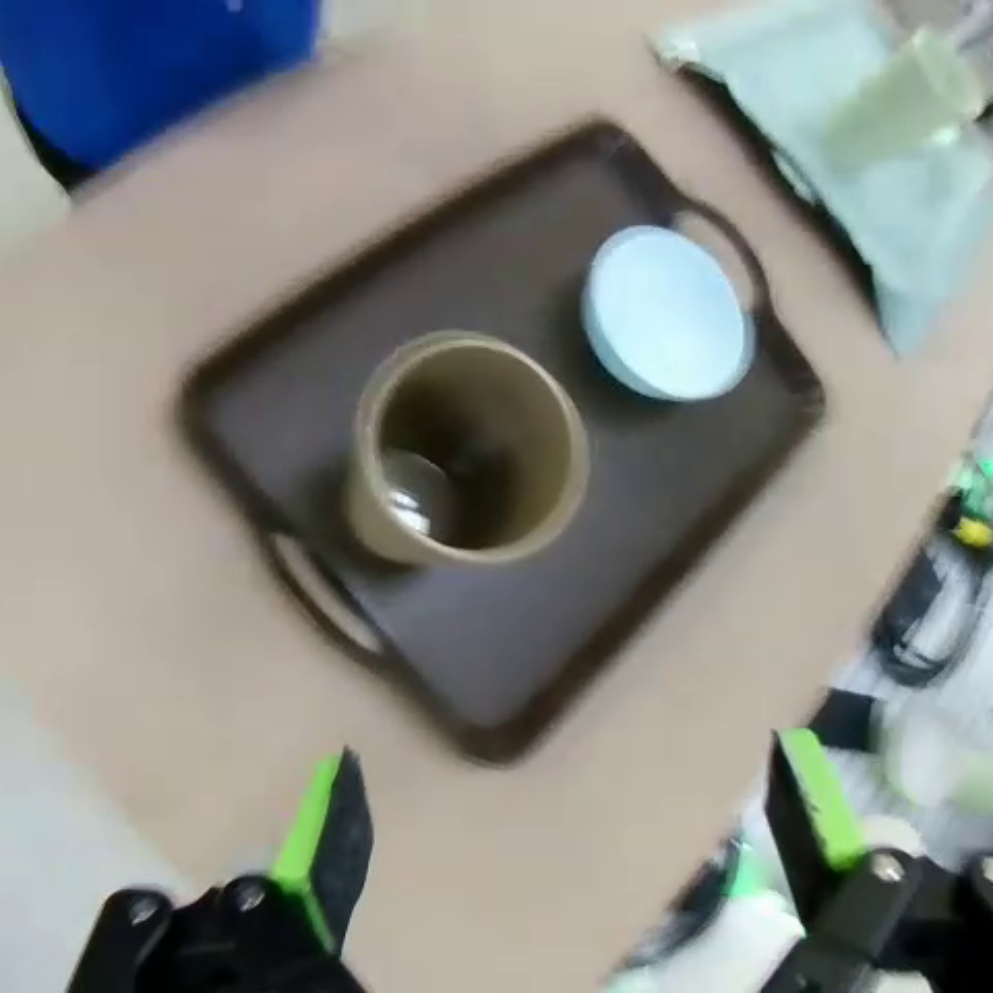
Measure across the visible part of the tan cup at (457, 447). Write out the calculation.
Physical span ≈ 9.3 cm
Edge pixels: (352, 447), (586, 447)
Apparent span = 586 - 352 = 234 px
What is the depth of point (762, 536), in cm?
53.4
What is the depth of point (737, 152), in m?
0.596
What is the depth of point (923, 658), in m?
0.766
